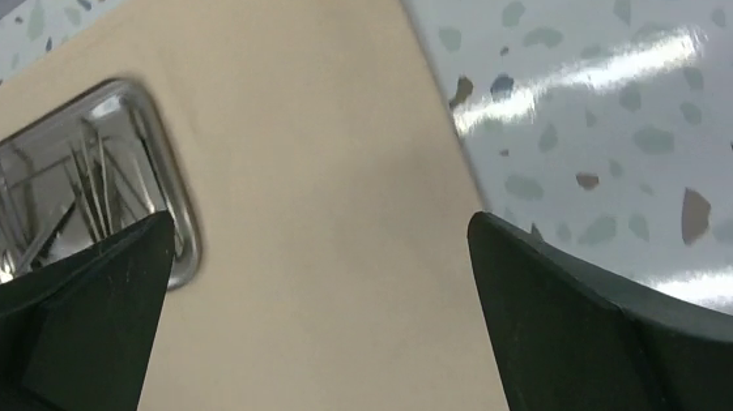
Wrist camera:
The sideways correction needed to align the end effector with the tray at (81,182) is 19.6 cm to the left.
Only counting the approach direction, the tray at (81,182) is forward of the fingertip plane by 17.0 cm.
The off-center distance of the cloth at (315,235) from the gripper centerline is 0.5 cm to the left.
